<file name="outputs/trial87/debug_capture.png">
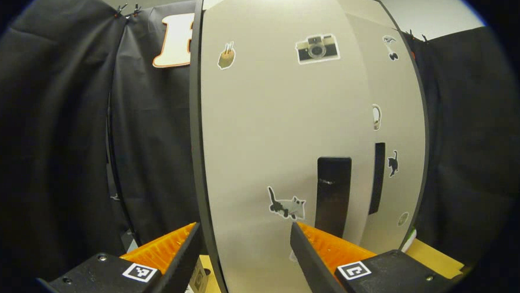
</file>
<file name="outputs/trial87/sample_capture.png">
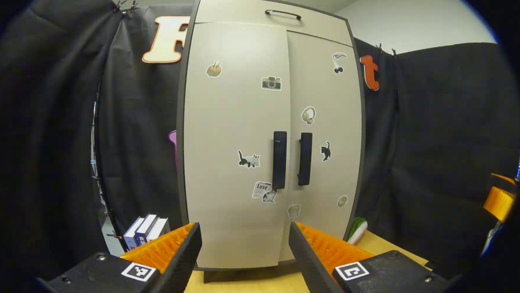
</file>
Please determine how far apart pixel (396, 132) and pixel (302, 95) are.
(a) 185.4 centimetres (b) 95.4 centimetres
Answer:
(b)
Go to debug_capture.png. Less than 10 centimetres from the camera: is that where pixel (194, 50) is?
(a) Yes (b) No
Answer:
(b)
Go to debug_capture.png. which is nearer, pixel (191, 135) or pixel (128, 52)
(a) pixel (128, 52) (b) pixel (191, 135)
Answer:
(b)
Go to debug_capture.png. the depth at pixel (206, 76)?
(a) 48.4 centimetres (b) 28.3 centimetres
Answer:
(b)
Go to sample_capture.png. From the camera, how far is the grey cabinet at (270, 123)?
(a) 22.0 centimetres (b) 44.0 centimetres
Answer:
(b)
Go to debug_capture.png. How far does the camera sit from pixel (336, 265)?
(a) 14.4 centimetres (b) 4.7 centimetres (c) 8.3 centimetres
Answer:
(c)
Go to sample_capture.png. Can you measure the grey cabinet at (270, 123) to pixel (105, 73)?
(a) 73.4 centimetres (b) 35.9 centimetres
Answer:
(a)
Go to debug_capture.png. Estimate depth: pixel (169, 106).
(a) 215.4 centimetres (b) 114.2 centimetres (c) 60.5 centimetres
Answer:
(c)
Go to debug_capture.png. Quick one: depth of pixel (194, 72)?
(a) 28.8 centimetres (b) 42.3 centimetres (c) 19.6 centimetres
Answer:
(a)
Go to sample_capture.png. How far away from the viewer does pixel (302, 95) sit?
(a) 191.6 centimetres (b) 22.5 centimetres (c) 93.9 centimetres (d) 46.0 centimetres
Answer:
(d)
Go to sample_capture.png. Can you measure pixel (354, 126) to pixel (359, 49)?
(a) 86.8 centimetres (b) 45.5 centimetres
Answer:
(a)
